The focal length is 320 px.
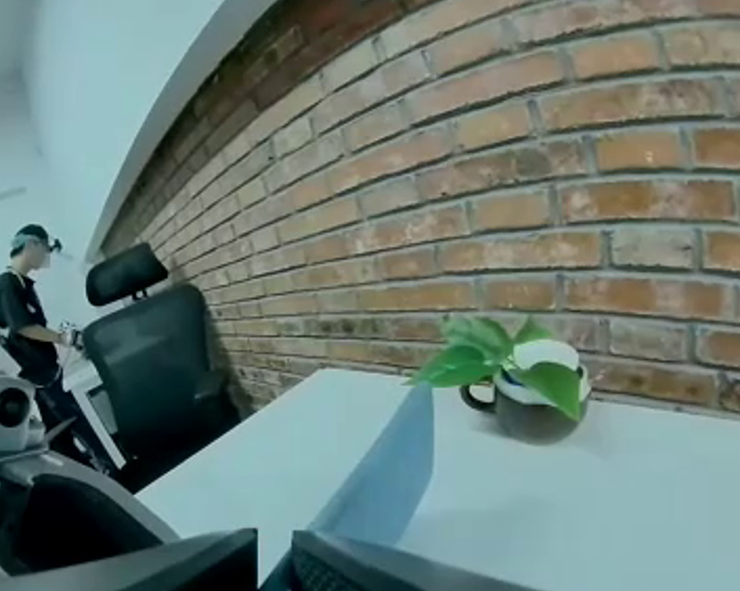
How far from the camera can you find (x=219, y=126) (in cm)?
75.2

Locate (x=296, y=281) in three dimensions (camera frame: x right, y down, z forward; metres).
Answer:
(-0.174, -0.036, 0.764)

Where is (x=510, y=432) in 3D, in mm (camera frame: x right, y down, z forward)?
(160, 140, 328)

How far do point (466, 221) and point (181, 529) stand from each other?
0.567 metres

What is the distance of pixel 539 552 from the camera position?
0.612ft

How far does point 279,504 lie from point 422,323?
41.2cm

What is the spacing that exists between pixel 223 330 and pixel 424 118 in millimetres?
917

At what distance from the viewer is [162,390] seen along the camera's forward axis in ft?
3.111

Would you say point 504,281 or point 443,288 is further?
point 443,288

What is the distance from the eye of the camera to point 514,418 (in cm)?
30.9

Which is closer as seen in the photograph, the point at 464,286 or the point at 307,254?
the point at 464,286

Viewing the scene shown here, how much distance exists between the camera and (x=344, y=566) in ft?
0.212

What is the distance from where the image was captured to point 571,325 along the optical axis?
45.5cm

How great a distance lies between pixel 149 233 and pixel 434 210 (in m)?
1.261

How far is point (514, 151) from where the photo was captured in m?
0.443

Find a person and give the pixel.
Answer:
(42, 321)

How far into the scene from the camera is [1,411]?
2.64 inches

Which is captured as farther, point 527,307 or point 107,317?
point 107,317
